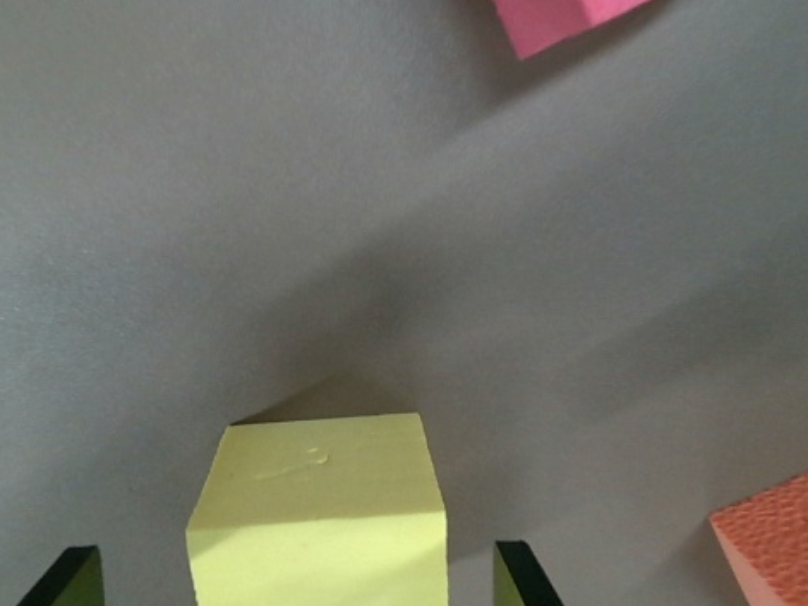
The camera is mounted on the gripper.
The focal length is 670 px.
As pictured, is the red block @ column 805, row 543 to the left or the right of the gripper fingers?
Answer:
right
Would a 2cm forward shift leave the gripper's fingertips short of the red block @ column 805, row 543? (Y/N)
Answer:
Y
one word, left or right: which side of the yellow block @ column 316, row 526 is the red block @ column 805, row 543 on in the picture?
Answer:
right
